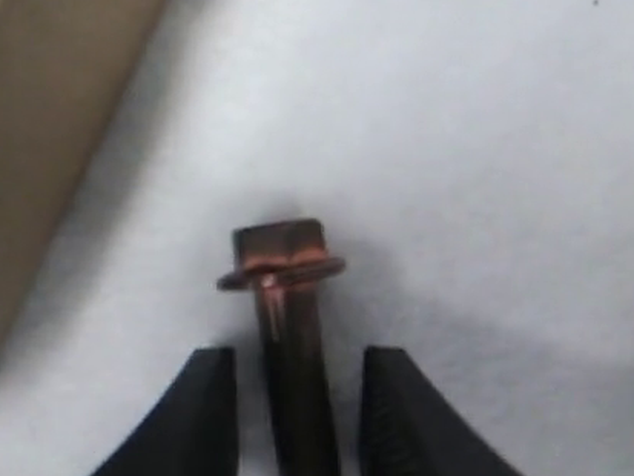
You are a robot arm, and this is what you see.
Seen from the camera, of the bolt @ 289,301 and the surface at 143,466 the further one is the bolt @ 289,301.
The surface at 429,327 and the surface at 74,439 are 6.2 cm apart.
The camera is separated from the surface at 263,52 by 13.1 cm.
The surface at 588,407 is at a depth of 12.8 cm.
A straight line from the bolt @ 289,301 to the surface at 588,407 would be 5.3 cm long.
